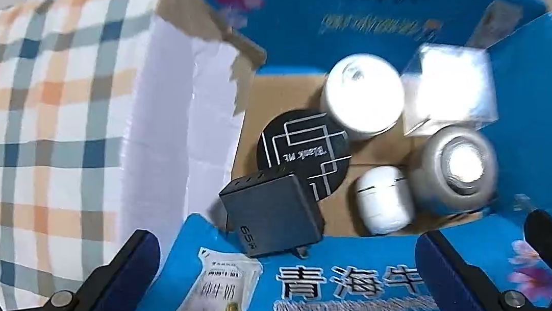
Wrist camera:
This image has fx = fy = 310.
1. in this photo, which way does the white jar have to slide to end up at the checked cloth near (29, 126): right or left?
left
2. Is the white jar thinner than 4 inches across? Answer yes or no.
yes
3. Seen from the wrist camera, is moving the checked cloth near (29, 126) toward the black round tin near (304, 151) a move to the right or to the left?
right
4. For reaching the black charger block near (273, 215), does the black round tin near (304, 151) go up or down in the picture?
down
